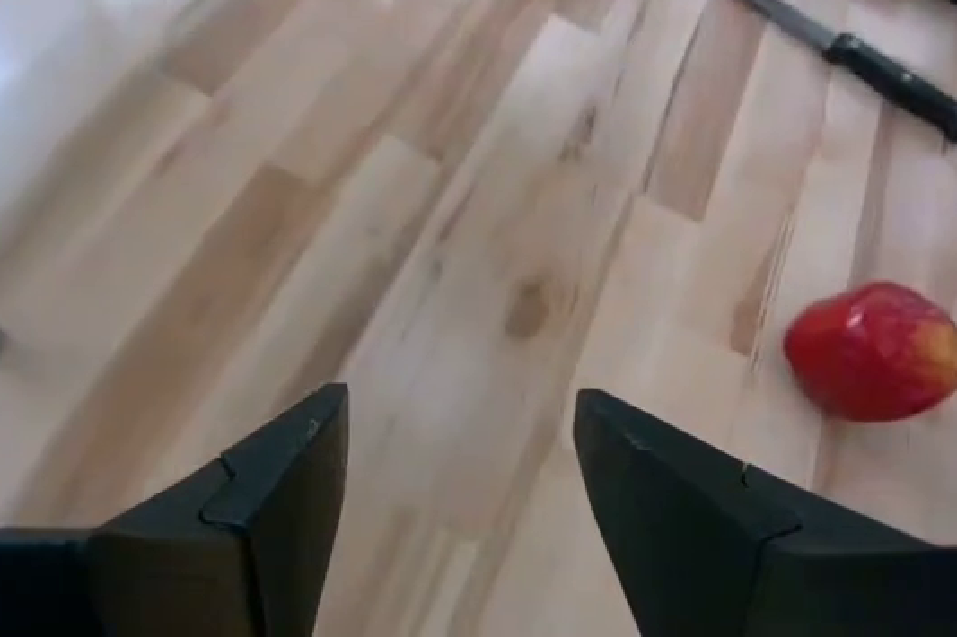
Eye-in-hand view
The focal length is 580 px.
Input: Which way is the small fruit located at x=873, y=343 from the gripper, left or right?
Output: right
Input: If we only count the gripper's forward direction, how far is the small fruit located at x=873, y=343 from the fingertips (mm)?
Output: 136
